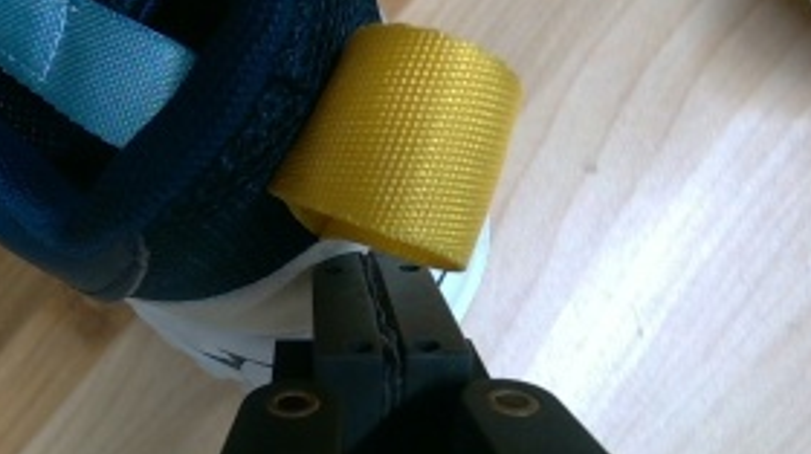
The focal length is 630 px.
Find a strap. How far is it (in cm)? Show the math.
Position in the image: (386, 174)
Edge pixels: (362, 240), (444, 36)
Span in the image = sqrt((444 - 362)^2 + (240 - 36)^2) = 220 px
Actual span: about 3.5 cm
Distance = focal length * actual span / span in the image = 630 * 3.5 / 220 = 10.0 cm
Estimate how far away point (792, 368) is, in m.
0.179
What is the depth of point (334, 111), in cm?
10.6
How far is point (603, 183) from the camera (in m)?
0.180
